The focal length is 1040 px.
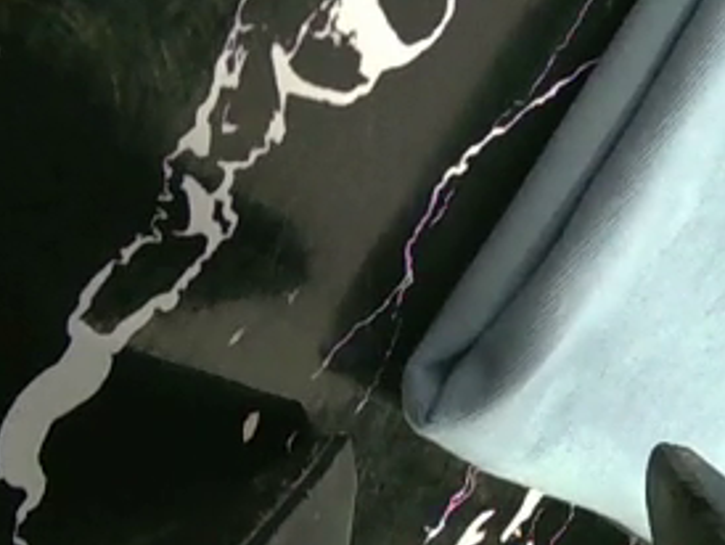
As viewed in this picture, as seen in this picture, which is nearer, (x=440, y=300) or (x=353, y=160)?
(x=353, y=160)

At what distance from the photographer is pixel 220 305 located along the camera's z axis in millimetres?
124

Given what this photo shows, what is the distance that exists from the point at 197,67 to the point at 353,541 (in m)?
0.089

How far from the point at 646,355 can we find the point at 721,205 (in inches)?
1.22

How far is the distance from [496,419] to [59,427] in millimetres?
69

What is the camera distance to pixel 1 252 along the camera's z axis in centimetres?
10.1

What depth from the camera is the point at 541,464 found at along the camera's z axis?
17.7 cm

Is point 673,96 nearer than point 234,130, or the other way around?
point 234,130

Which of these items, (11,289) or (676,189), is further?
(676,189)

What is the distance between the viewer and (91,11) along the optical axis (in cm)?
9.7

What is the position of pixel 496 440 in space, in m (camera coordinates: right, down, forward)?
(0.021, 0.027, 0.163)

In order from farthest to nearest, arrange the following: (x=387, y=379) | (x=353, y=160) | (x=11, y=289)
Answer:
(x=387, y=379) > (x=353, y=160) > (x=11, y=289)

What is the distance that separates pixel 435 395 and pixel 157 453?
0.046 metres

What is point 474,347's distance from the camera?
157 mm

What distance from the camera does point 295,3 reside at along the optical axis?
0.371ft

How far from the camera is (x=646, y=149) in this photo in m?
0.158

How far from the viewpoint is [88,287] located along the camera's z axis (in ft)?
0.359

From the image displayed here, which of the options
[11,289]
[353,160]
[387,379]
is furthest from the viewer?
[387,379]

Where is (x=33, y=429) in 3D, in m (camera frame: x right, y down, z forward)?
(-0.034, 0.017, 0.112)

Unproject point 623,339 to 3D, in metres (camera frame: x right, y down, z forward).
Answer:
(0.046, 0.012, 0.178)

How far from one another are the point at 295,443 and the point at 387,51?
0.055 metres

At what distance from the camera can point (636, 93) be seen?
0.157 metres
